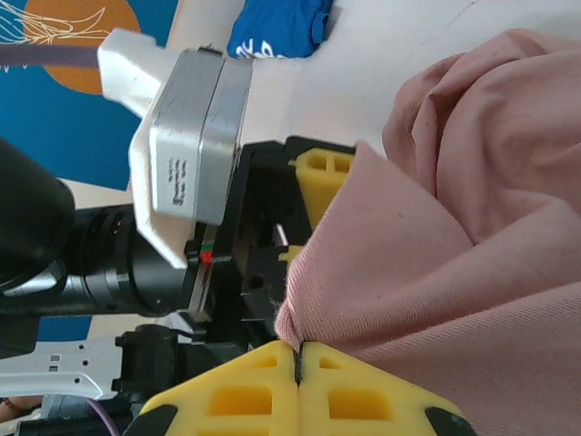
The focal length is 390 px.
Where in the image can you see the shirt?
(497, 232)

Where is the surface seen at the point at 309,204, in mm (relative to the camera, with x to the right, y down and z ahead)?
(9, -7, 196)

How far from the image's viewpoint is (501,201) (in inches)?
8.93

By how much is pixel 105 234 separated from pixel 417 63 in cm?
29.8

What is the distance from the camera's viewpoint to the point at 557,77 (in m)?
0.21

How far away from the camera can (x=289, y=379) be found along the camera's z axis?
72 mm

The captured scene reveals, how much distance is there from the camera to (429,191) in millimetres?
266

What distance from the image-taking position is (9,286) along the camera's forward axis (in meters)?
0.16

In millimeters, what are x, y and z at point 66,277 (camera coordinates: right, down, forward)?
(-102, 27, 178)

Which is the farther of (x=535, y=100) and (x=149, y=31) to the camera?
(x=149, y=31)

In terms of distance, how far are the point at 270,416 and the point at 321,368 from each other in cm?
1.8

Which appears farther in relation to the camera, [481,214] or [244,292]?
[481,214]

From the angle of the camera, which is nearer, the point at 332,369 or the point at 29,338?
the point at 332,369

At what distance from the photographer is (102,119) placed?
63.2 centimetres

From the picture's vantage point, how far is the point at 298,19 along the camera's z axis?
0.49 m

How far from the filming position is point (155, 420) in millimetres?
59

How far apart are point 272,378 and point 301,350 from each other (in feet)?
0.04

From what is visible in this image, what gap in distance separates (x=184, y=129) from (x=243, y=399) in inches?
3.02
